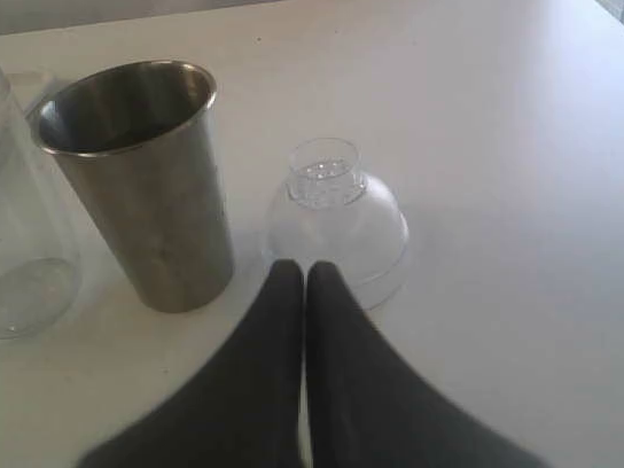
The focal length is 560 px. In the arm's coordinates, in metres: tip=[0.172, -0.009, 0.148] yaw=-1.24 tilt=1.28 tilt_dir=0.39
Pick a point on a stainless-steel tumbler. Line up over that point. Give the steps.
Stainless-steel tumbler: pixel (149, 181)
Spot straight below the gripper: below the image
Gap right in the image ≈ -0.079 m
Gap up in the image ≈ 0.131 m
Image right, in the arm's axes = (cos(yaw), sin(yaw)) = (cos(-1.24), sin(-1.24)) = (0.325, -0.946)
Image up, in the arm's axes = (-sin(yaw), cos(yaw)) = (0.946, 0.325)
Move = gap right × image right + gap up × image up = -0.079 × (0.325, -0.946) + 0.131 × (0.946, 0.325) = (0.098, 0.117) m
Goal = tip + move = (0.172, -0.009) + (0.098, 0.117) = (0.270, 0.108) m
Length of the move = √(0.098² + 0.117²) = 0.153 m
Lined up to begin with (within 0.02 m)? 0.153 ≥ 0.02, so no
